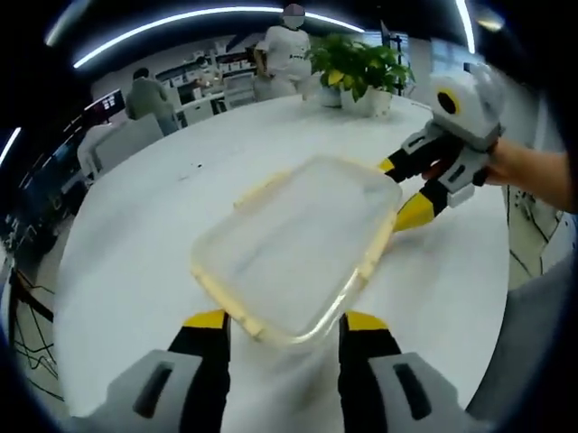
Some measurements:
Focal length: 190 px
Quick one: the surface at (375, 128) or the surface at (267, 347), which is farther out from the camera?
A. the surface at (267, 347)
B. the surface at (375, 128)
B
Quick one: the surface at (191, 80) or the surface at (153, 180), which is farther out from the camera?
A. the surface at (153, 180)
B. the surface at (191, 80)
B
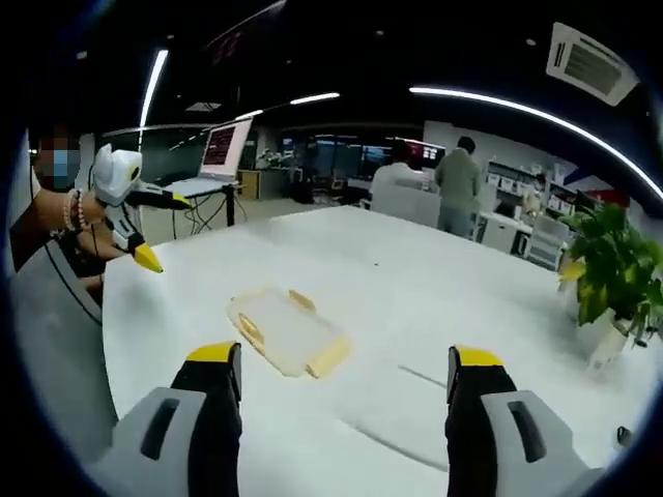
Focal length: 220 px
Quick one: the surface at (295, 245) or the surface at (445, 211), which is farther out from the camera?
A. the surface at (445, 211)
B. the surface at (295, 245)
A
Quick one: the surface at (277, 212) or the surface at (338, 132), which is farther out from the camera?
A. the surface at (338, 132)
B. the surface at (277, 212)
A
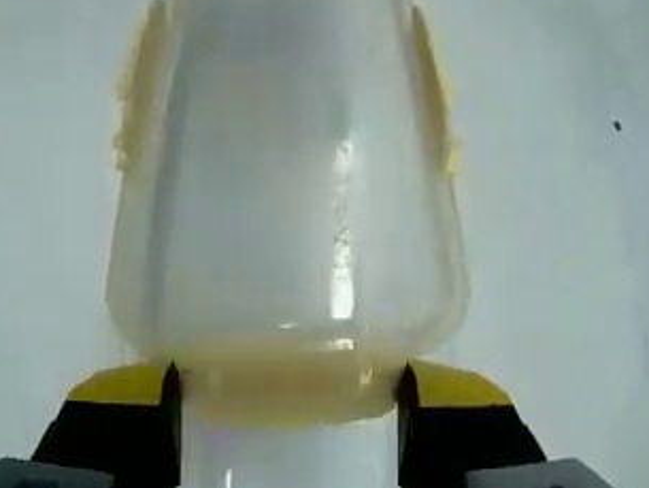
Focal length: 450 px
Quick one: the surface at (535, 82) or the surface at (105, 24), which is farther out from the camera?
A. the surface at (535, 82)
B. the surface at (105, 24)
A
Quick one: the surface at (522, 369) or the surface at (373, 373), which is farther out from the camera?
A. the surface at (522, 369)
B. the surface at (373, 373)
A
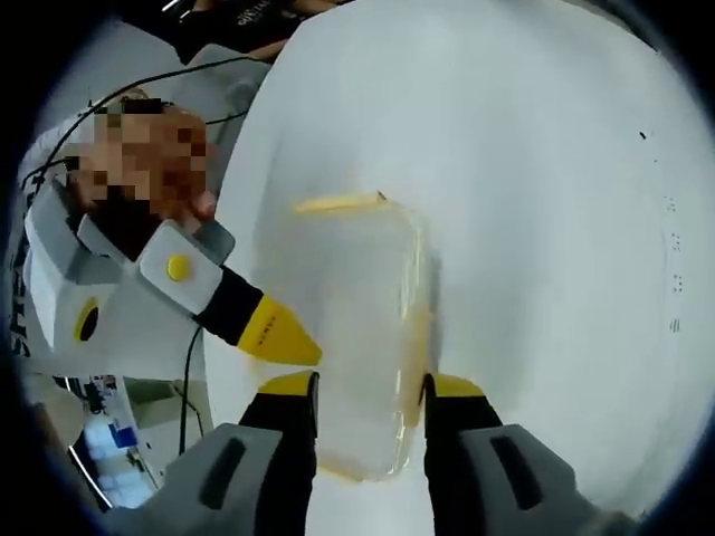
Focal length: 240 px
Quick one: the surface at (523, 270) or the surface at (239, 169), which is farther out from the camera?
A. the surface at (239, 169)
B. the surface at (523, 270)
A
Quick one: the surface at (205, 274) or the surface at (508, 145), which is farther out from the camera?
A. the surface at (508, 145)
B. the surface at (205, 274)
A
